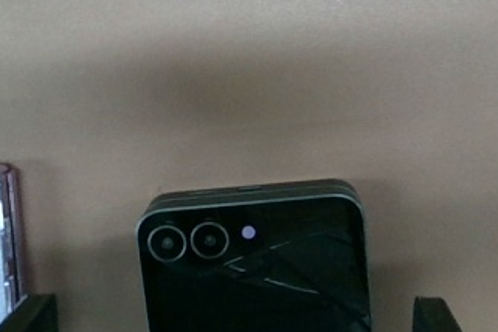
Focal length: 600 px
To line the gripper up with the black flip phone seen at (256, 314), it needs to move 0.5cm right.
Along where the gripper points, the separation between its tips and the black flip phone seen at (256, 314) is 2.5cm.
In the wrist view, the vertical jog that puts the tool tip in line with the black flip phone seen at (256, 314) is 1.3cm down.
